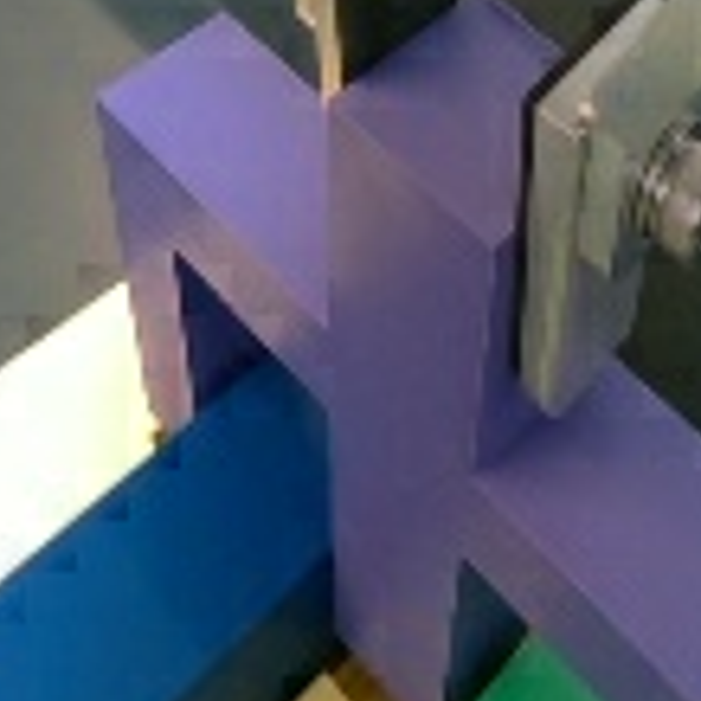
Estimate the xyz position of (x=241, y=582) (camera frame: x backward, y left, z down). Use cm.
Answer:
(-18.8, 2.0, 3.3)

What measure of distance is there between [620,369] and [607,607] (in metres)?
0.033

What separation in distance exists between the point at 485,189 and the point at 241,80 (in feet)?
0.256

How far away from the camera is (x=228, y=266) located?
6.87 inches

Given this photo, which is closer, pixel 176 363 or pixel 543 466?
pixel 543 466

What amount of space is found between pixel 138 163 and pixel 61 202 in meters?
0.183

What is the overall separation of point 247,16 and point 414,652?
0.274 metres

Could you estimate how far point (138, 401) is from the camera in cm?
24.6

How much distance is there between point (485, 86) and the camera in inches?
5.31

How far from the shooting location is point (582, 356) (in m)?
0.130

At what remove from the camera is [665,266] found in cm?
30.1

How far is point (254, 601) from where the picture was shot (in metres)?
0.187

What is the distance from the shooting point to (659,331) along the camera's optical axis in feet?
1.006

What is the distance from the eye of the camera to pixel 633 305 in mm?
131

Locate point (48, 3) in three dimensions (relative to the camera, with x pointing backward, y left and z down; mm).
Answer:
(-415, 118, -102)

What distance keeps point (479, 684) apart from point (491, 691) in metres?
0.011

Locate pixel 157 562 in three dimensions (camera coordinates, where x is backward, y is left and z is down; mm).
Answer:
(-189, 36, 30)

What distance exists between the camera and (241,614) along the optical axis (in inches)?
7.28

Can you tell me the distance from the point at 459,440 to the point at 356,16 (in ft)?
0.147

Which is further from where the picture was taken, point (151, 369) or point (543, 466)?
point (151, 369)

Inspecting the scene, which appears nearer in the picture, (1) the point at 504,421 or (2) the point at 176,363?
(1) the point at 504,421
